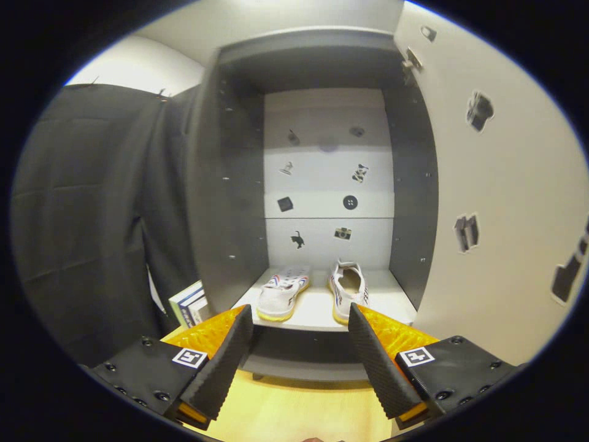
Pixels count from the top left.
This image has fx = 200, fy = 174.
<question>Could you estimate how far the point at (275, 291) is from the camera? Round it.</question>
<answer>28 centimeters</answer>
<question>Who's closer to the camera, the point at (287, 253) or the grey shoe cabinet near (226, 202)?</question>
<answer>the grey shoe cabinet near (226, 202)</answer>
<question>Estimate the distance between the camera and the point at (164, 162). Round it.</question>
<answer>66 centimeters</answer>
